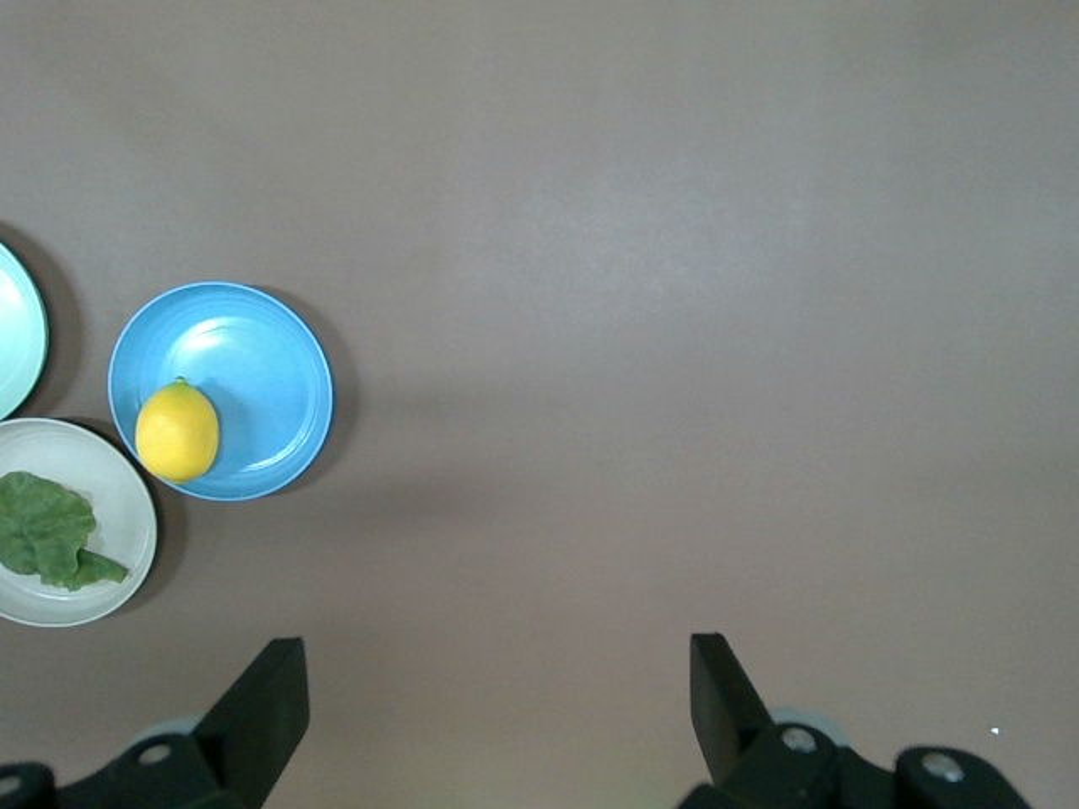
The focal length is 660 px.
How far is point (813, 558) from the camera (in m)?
0.65
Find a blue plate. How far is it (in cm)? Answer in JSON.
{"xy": [230, 337], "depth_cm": 59.8}
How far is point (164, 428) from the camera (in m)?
0.55
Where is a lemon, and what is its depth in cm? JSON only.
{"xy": [177, 430], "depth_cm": 54.9}
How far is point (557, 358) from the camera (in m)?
0.62
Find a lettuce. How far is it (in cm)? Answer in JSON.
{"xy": [46, 521], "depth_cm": 60.1}
